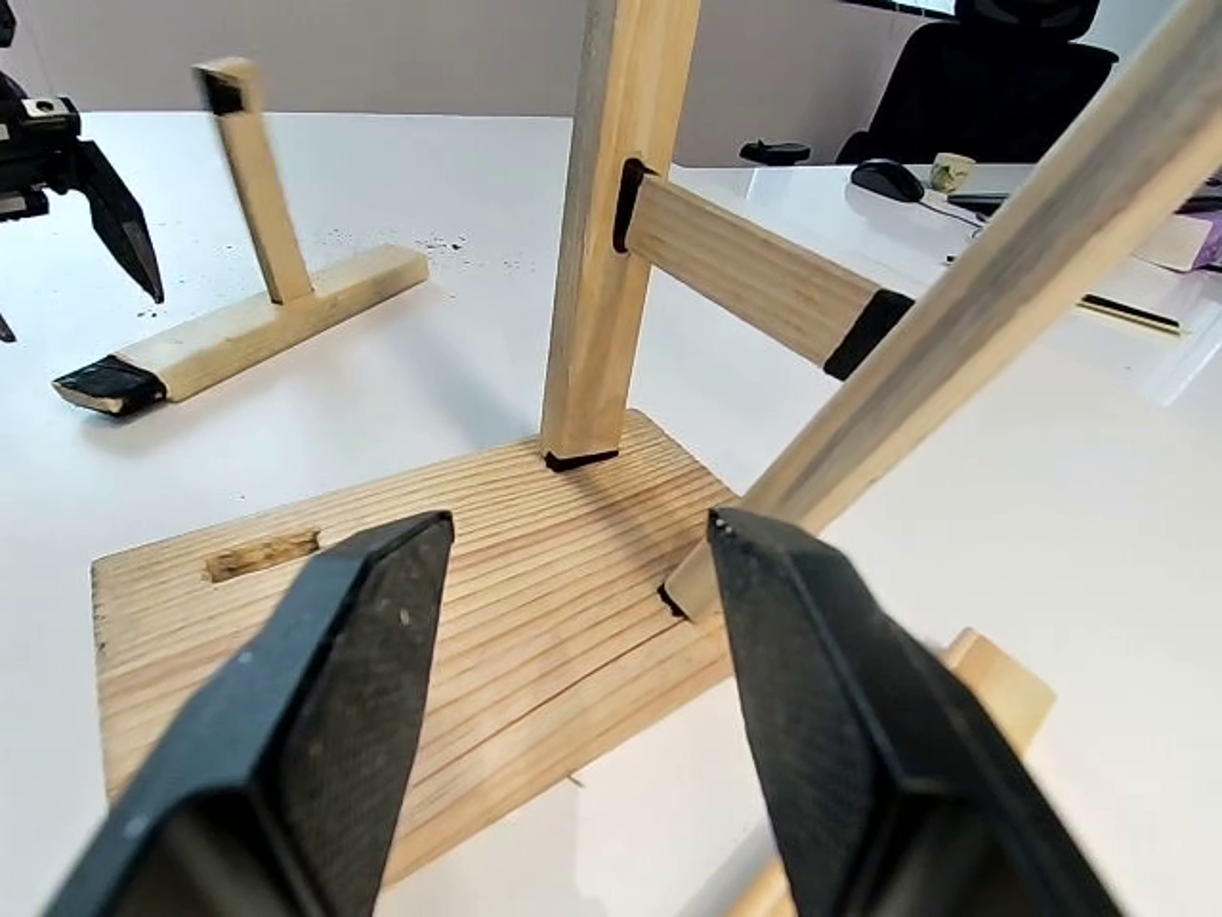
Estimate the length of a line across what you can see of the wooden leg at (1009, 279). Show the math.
Physical span: about 2.1 cm
Edge pixels: (972, 247), (1054, 319)
Span in the image = sqrt((1054 - 972)^2 + (319 - 247)^2) = 109 px
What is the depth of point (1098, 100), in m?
0.10
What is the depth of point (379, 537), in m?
0.08
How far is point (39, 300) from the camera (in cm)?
33.5
